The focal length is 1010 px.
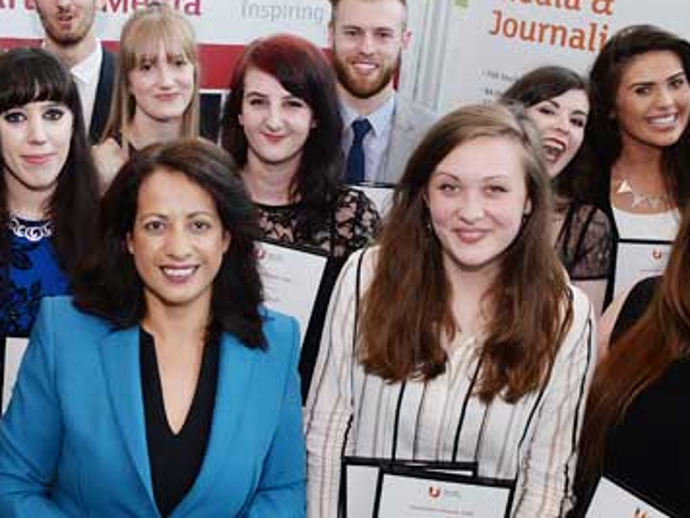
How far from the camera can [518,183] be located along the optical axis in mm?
2341

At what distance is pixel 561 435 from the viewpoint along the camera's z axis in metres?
2.36

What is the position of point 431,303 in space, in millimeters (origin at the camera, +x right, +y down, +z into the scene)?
(195, 103, 2387)

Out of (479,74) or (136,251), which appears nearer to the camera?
(136,251)

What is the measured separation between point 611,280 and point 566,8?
69.8 inches

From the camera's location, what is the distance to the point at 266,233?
283 cm

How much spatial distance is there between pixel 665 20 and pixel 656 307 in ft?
7.33

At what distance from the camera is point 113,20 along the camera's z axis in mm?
4726

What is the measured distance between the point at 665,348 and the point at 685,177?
1188mm

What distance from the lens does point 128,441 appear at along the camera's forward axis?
2051mm

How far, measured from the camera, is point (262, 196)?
2958 millimetres

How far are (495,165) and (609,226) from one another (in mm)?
1024

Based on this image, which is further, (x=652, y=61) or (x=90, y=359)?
(x=652, y=61)

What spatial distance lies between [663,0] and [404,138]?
115 centimetres

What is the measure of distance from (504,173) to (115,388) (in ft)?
3.23

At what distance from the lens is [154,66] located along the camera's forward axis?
132 inches

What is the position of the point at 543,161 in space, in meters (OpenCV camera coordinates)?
(0.46, -0.23, 2.45)

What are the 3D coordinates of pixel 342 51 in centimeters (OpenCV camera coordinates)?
(-2, -82, 402)

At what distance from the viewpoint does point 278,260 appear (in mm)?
2755

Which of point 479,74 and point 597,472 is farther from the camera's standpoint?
point 479,74

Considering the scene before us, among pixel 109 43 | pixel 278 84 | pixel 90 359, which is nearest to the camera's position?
pixel 90 359

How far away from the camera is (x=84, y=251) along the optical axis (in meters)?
2.51

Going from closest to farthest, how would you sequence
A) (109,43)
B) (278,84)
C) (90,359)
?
(90,359) → (278,84) → (109,43)
